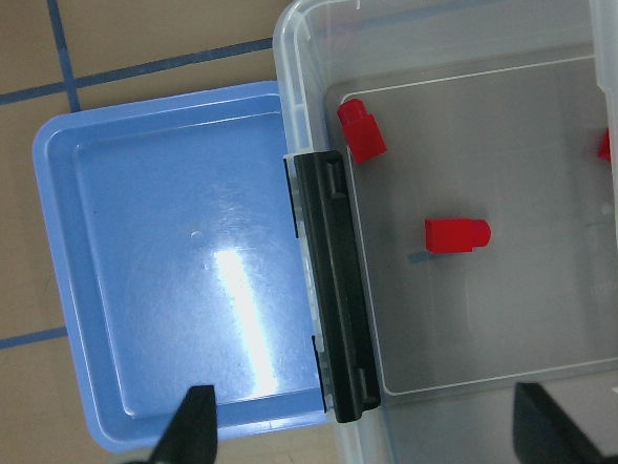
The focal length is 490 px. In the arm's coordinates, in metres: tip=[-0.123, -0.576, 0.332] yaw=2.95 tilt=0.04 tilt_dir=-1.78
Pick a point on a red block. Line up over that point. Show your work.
Red block: at (447, 235)
Where the gripper would land: (349, 286)
Gap right in the picture: about 0.099 m
Gap up in the picture: about 0.017 m
Picture right, in the arm's axes = (cos(yaw), sin(yaw)) = (cos(2.95), sin(2.95)) = (-0.982, 0.190)
Picture up, in the arm's axes = (-sin(yaw), cos(yaw)) = (-0.190, -0.982)
Move = gap right * picture right + gap up * picture up = 0.099 * (-0.982, 0.190) + 0.017 * (-0.190, -0.982) = (-0.100, 0.002) m
New position = tip + move = (-0.123, -0.576) + (-0.100, 0.002) = (-0.223, -0.574) m
Length of the move = sqrt((-0.100)^2 + 0.002^2) = 0.100 m
Already lined up (within 0.02 m)? 0.100 >= 0.02, so no
